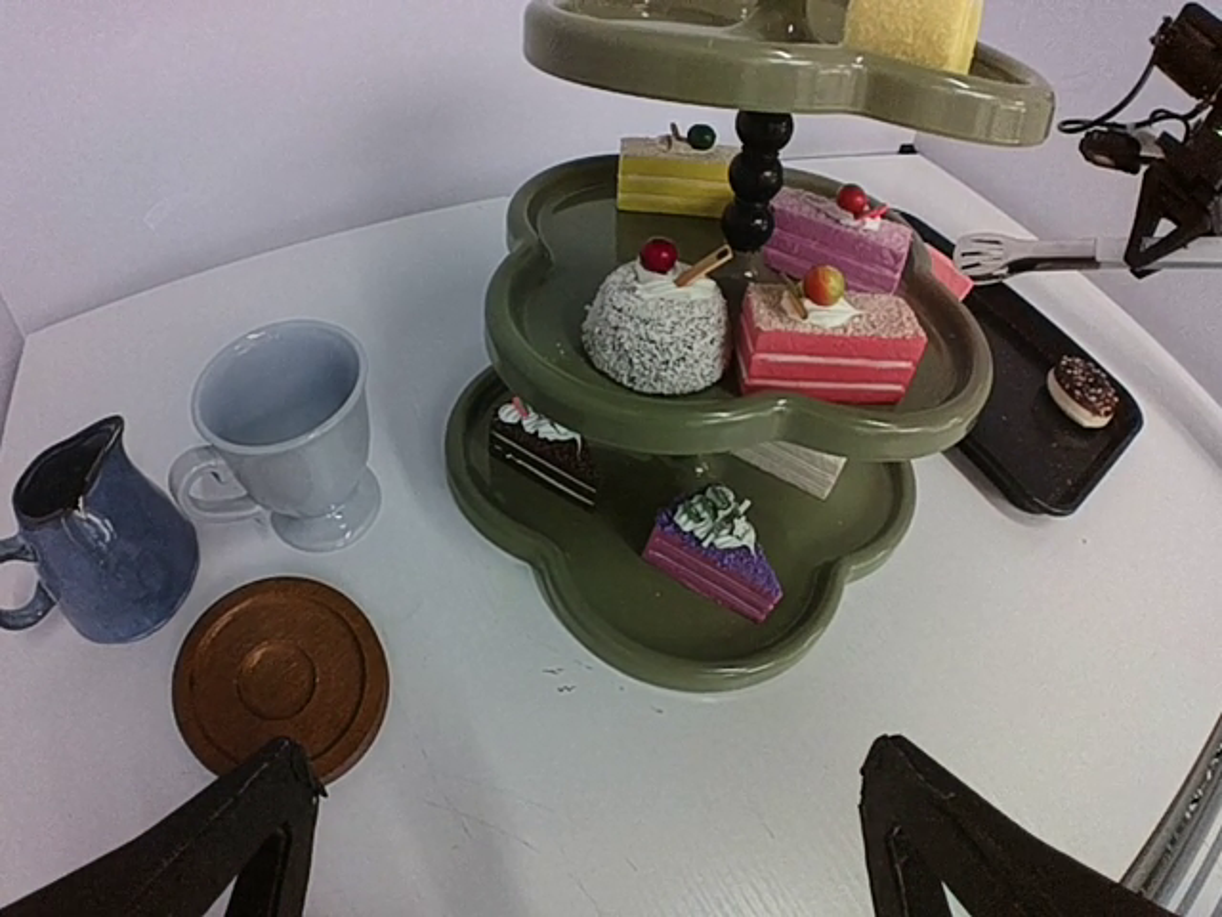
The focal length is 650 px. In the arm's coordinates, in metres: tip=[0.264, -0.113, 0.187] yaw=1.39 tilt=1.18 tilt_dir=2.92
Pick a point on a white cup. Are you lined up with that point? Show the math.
White cup: pixel (277, 400)
Going straight down, the gripper lands at: (551, 873)
Gap right in the image ≈ -0.154 m
Gap up in the image ≈ 0.203 m
Image right, in the arm's axes = (cos(yaw), sin(yaw)) = (cos(1.39), sin(1.39)) = (0.180, 0.984)
Image up, in the arm's axes = (-sin(yaw), cos(yaw)) = (-0.984, 0.180)
Move = gap right · image right + gap up · image up = -0.154 · (0.180, 0.984) + 0.203 · (-0.984, 0.180) = (-0.227, -0.115) m
Target = tip + move = (0.264, -0.113) + (-0.227, -0.115) = (0.037, -0.228) m
Distance to move = √((-0.227)² + (-0.115)²) = 0.254 m
Lined up (within 0.02 m)? 0.254 ≥ 0.02, so no
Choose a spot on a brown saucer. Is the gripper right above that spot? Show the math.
Brown saucer: pixel (281, 660)
Going straight down, the gripper lands at: (551, 873)
Gap right in the image ≈ -0.133 m
Gap up in the image ≈ 0.084 m
Image right, in the arm's axes = (cos(yaw), sin(yaw)) = (cos(1.39), sin(1.39)) = (0.180, 0.984)
Image up, in the arm's axes = (-sin(yaw), cos(yaw)) = (-0.984, 0.180)
Move = gap right · image right + gap up · image up = -0.133 · (0.180, 0.984) + 0.084 · (-0.984, 0.180) = (-0.107, -0.116) m
Target = tip + move = (0.264, -0.113) + (-0.107, -0.116) = (0.157, -0.229) m
Distance to move = √((-0.107)² + (-0.116)²) = 0.158 m
Lined up (within 0.02 m)? 0.158 ≥ 0.02, so no
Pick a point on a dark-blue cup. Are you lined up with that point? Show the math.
Dark-blue cup: pixel (111, 549)
Going straight down, the gripper lands at: (551, 873)
Gap right in the image ≈ -0.220 m
Gap up in the image ≈ 0.106 m
Image right, in the arm's axes = (cos(yaw), sin(yaw)) = (cos(1.39), sin(1.39)) = (0.180, 0.984)
Image up, in the arm's axes = (-sin(yaw), cos(yaw)) = (-0.984, 0.180)
Move = gap right · image right + gap up · image up = -0.220 · (0.180, 0.984) + 0.106 · (-0.984, 0.180) = (-0.144, -0.197) m
Target = tip + move = (0.264, -0.113) + (-0.144, -0.197) = (0.120, -0.310) m
Distance to move = √((-0.144)² + (-0.197)²) = 0.244 m
Lined up (within 0.02 m)? 0.244 ≥ 0.02, so no
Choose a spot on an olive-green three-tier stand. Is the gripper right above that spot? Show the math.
Olive-green three-tier stand: pixel (760, 58)
Going straight down, the gripper lands at: (551, 873)
Gap right in the image ≈ 0.035 m
Gap up in the image ≈ 0.140 m
Image right, in the arm's axes = (cos(yaw), sin(yaw)) = (cos(1.39), sin(1.39)) = (0.180, 0.984)
Image up, in the arm's axes = (-sin(yaw), cos(yaw)) = (-0.984, 0.180)
Move = gap right · image right + gap up · image up = 0.035 · (0.180, 0.984) + 0.140 · (-0.984, 0.180) = (-0.131, 0.060) m
Target = tip + move = (0.264, -0.113) + (-0.131, 0.060) = (0.133, -0.053) m
Distance to move = √((-0.131)² + 0.060²) = 0.144 m
Lined up (within 0.02 m)? 0.144 ≥ 0.02, so no
